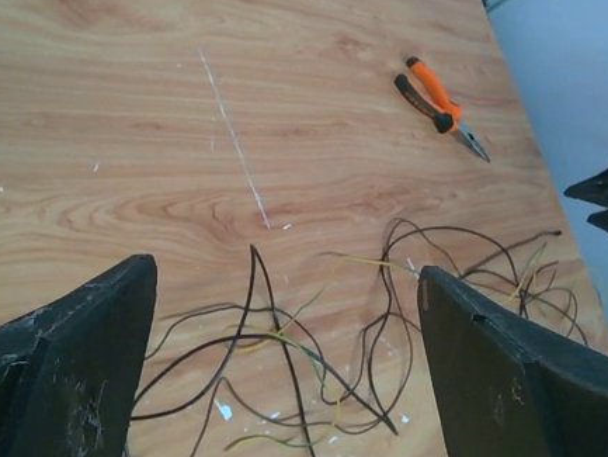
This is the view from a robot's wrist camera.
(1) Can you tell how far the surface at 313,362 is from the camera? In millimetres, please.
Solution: 444 millimetres
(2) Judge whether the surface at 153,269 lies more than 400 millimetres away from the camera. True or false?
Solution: False
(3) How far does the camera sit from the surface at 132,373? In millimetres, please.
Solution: 130 millimetres
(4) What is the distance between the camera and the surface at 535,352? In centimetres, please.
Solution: 8.8 centimetres
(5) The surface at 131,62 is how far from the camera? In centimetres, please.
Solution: 42.2 centimetres
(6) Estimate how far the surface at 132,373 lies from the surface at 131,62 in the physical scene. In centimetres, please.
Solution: 34.8 centimetres
